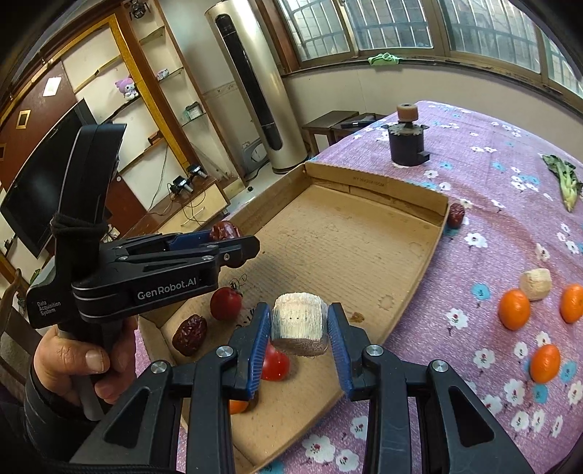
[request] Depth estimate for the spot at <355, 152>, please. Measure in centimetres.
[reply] Approximately 34.7 cm.
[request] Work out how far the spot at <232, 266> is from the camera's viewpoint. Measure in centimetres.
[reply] Approximately 17.2 cm.
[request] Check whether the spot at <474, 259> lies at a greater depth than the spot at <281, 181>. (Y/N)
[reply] N
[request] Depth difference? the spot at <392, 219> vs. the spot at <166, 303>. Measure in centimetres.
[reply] Close to 13.4 cm.
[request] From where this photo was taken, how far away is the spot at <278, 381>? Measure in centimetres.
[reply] About 15.7 cm from the camera.
